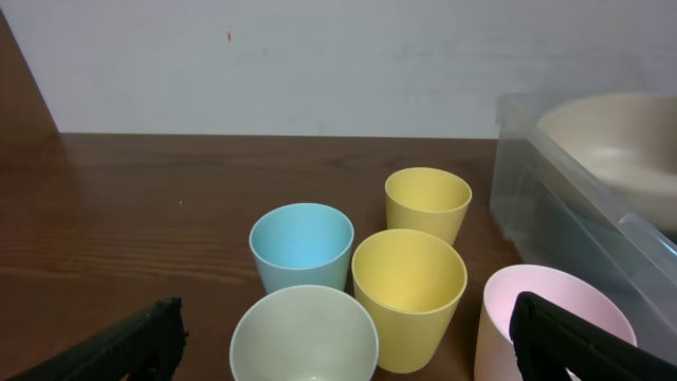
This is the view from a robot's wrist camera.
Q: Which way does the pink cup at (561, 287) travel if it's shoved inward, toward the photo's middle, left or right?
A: Left
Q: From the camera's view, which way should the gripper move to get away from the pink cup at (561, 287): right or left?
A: Left
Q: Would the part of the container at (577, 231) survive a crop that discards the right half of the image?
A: No
